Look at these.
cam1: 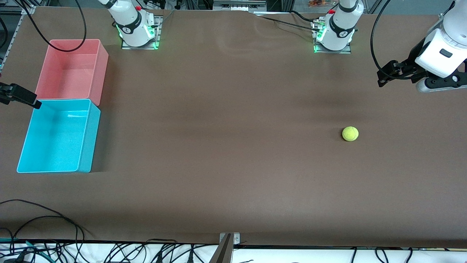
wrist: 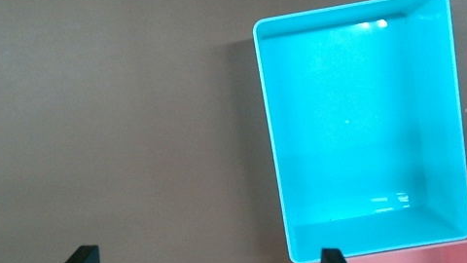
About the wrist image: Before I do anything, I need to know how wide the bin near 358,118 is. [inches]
10.0 in

